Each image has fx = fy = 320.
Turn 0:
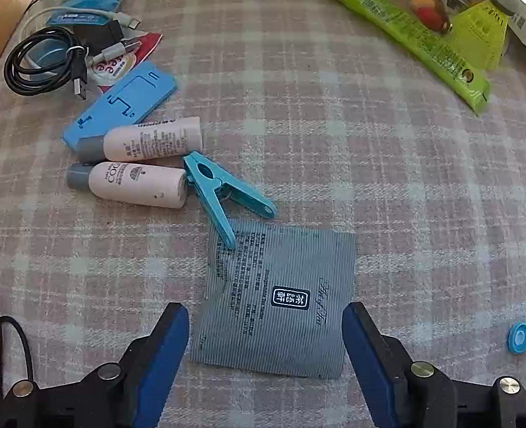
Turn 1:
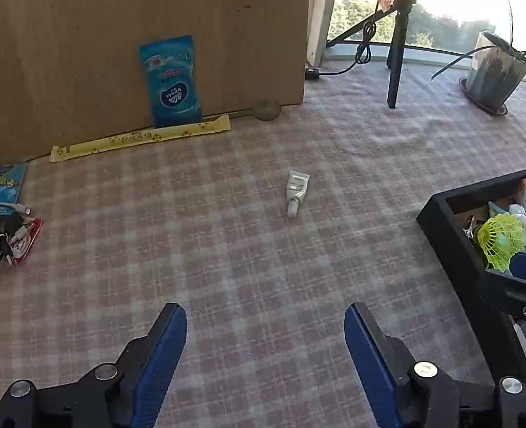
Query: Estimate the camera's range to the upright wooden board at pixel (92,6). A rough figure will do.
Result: Along the camera's viewing axis, the upright wooden board at pixel (92,6) is 265 millimeters out.
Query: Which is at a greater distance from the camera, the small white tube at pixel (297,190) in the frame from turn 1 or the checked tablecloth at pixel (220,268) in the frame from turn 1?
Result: Of the small white tube at pixel (297,190) in the frame from turn 1 and the checked tablecloth at pixel (220,268) in the frame from turn 1, the one farther from the camera is the small white tube.
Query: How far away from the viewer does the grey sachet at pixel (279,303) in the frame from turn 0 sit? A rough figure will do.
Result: The z-distance from the camera to the grey sachet at pixel (279,303) in the frame from turn 0 is 146 millimeters.
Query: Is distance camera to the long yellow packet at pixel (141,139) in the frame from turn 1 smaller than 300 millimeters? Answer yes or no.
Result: no
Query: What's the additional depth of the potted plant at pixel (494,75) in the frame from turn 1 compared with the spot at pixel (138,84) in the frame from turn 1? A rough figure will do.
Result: The camera's distance to the potted plant at pixel (494,75) in the frame from turn 1 is greater than its distance to the spot at pixel (138,84) in the frame from turn 1 by 99 millimeters.
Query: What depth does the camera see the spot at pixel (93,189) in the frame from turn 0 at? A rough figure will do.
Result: The distance between the lens and the spot at pixel (93,189) in the frame from turn 0 is 149 millimeters.
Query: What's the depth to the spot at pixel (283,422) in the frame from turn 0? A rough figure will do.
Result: The spot at pixel (283,422) in the frame from turn 0 is at a depth of 130 millimeters.
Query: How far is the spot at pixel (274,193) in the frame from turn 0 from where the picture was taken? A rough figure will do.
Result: The spot at pixel (274,193) in the frame from turn 0 sits 162 millimeters from the camera.
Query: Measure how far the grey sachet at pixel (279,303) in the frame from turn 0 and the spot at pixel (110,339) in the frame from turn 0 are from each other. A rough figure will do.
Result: Measured in 3D, the distance from the grey sachet at pixel (279,303) in the frame from turn 0 to the spot at pixel (110,339) in the frame from turn 0 is 90 millimeters.
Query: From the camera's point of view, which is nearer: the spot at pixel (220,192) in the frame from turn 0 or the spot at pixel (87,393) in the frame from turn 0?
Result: Of the spot at pixel (220,192) in the frame from turn 0 and the spot at pixel (87,393) in the frame from turn 0, the one in front from the camera's view is the spot at pixel (87,393) in the frame from turn 0.
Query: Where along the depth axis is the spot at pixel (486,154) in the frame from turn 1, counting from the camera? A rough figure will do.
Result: The camera is separated from the spot at pixel (486,154) in the frame from turn 1 by 430 millimeters.
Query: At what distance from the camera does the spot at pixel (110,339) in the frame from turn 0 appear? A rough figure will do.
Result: The range from the camera to the spot at pixel (110,339) in the frame from turn 0 is 141 millimeters.
